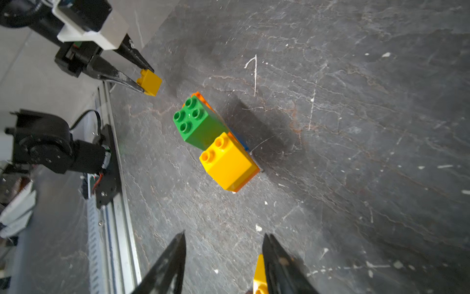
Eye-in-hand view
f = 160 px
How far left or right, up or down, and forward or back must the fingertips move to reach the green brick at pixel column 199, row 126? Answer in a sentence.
The gripper-frame move from the fingertips to the green brick at pixel column 199, row 126 is 25 millimetres left, 39 millimetres up and 75 millimetres forward.
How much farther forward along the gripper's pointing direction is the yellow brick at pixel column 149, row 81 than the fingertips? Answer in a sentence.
Looking down the gripper's axis, the fingertips are behind the yellow brick at pixel column 149, row 81 by 238 millimetres.
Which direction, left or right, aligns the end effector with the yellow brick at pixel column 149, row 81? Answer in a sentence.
With respect to the fingers, the yellow brick at pixel column 149, row 81 is located on the left.
